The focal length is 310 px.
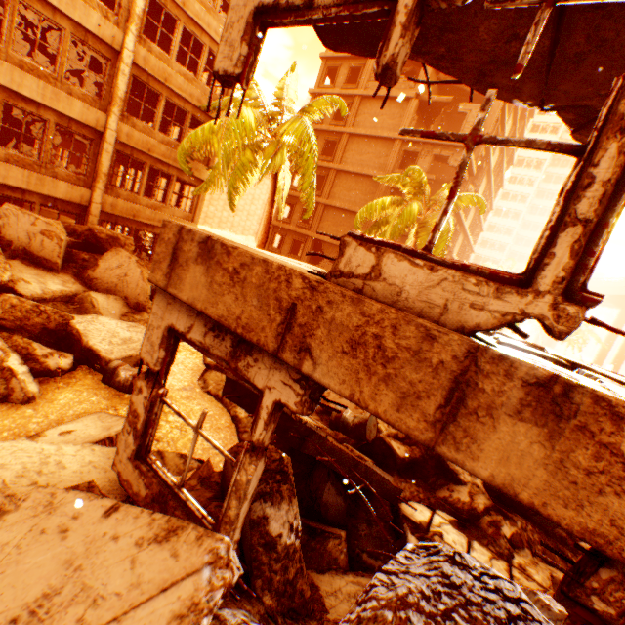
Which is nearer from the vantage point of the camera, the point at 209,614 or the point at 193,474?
the point at 209,614

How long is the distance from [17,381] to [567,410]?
7838mm

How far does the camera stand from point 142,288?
10.1 metres

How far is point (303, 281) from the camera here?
90.5 inches

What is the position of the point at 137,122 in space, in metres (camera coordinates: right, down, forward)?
(-7.53, -8.16, 13.43)

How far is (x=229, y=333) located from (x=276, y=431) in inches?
94.1

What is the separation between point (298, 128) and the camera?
35.7 ft

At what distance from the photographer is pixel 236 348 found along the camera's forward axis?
9.23ft

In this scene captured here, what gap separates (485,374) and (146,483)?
358 centimetres

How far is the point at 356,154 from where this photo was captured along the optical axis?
88.6ft

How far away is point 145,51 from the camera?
496 inches

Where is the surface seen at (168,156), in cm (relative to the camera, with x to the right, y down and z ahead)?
(-686, -741, 1488)

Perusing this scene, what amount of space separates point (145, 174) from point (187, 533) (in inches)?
637

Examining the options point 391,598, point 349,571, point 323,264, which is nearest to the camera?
point 391,598

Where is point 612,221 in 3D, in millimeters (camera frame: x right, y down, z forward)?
(1511, -459, 1572)

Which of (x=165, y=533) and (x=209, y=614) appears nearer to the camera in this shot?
(x=209, y=614)

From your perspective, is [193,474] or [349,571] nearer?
[349,571]

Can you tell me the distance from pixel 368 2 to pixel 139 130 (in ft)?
49.2

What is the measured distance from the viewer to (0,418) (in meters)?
5.23

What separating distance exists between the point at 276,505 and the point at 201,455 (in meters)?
3.23

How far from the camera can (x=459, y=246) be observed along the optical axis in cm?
3591

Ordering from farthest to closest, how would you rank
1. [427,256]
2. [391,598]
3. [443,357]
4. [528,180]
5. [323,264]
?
1. [528,180]
2. [323,264]
3. [391,598]
4. [427,256]
5. [443,357]

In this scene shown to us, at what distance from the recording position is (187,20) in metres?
13.5
